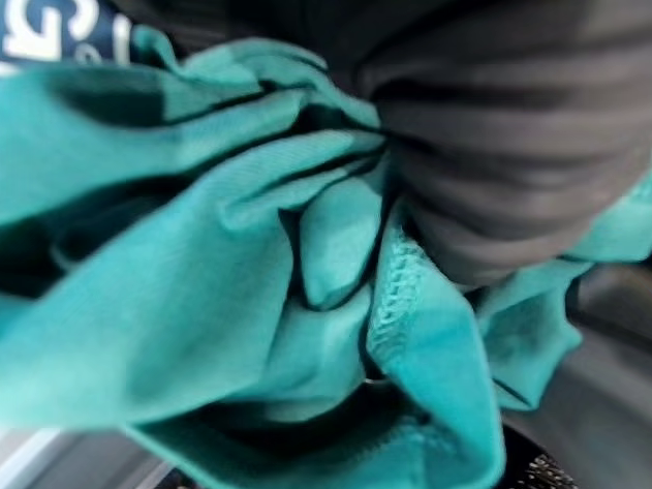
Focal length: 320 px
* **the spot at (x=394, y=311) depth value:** 71 mm
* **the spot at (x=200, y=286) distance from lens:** 69 mm
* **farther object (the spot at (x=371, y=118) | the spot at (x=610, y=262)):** The spot at (x=610, y=262)
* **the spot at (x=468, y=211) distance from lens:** 66 mm
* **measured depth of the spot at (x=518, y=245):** 69 mm
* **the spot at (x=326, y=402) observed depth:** 73 mm
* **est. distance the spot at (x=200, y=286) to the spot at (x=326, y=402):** 39 mm
